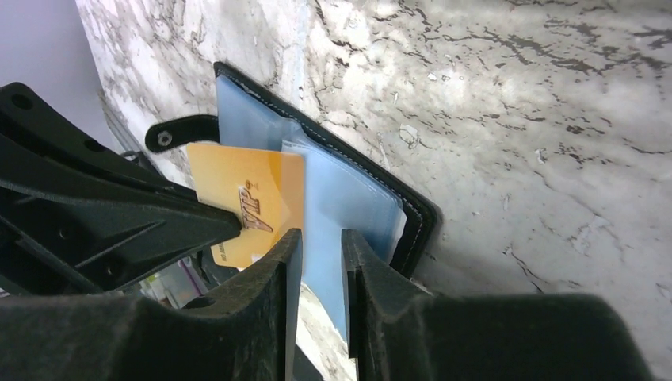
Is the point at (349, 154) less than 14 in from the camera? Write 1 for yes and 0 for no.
1
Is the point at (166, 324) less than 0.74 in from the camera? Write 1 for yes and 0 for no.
0
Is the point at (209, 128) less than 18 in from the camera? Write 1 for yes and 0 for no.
1
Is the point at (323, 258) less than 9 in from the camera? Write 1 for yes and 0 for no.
1
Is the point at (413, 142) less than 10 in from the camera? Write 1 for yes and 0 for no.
1
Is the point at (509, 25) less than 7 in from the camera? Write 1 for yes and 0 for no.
1
